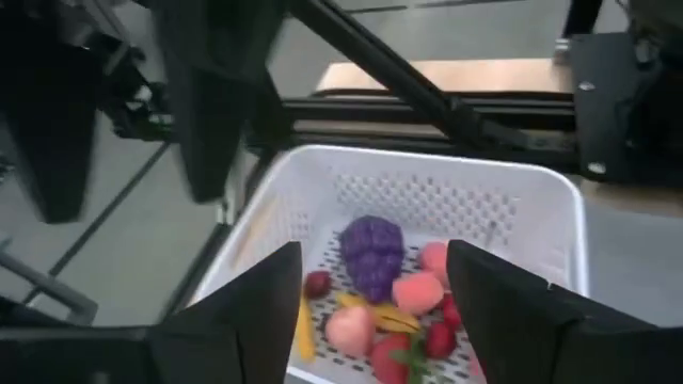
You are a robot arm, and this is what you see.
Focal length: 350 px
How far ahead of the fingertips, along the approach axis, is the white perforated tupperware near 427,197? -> About 14.6 cm
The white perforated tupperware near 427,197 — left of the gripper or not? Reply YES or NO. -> NO
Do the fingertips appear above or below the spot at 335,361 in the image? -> Above
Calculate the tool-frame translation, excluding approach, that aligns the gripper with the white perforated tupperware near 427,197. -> Right 5.2 cm and down 3.8 cm
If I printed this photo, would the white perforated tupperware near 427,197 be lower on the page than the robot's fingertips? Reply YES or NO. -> NO
